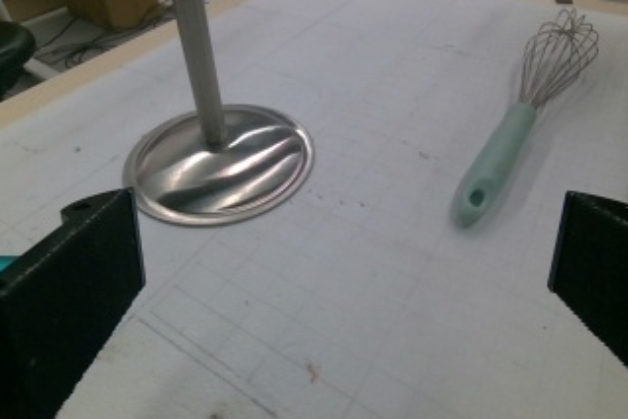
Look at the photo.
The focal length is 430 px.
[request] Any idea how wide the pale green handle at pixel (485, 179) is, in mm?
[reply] 23 millimeters
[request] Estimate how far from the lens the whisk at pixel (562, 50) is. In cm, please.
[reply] 45.7 centimeters
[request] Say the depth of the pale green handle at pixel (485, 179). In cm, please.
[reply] 27.8 centimeters
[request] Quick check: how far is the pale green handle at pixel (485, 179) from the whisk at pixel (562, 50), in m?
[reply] 0.278 meters
